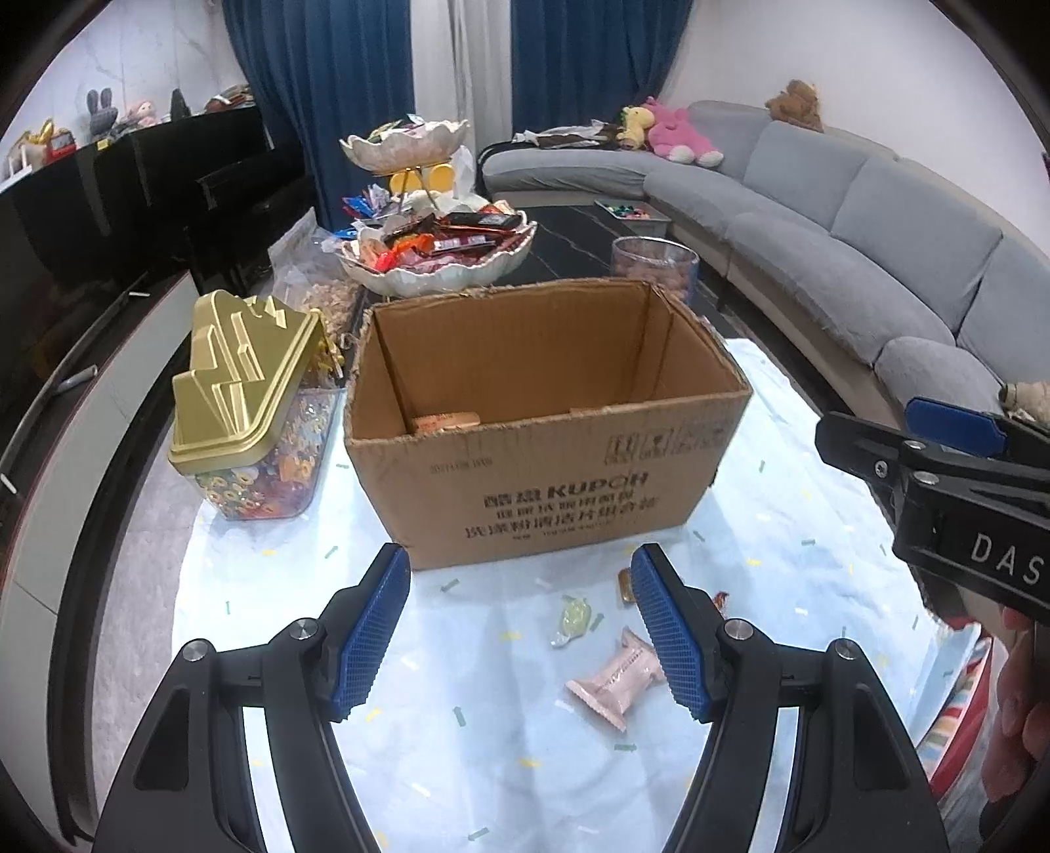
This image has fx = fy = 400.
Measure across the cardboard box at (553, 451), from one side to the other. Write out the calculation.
Physical size ≈ 20.1 cm
Opposite edges: (529, 286), (567, 546)
Size in the image = √((567 - 529)² + (546 - 286)²) = 263 px
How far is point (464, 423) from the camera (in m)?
0.331
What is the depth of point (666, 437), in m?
0.219
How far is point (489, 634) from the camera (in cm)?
26.7
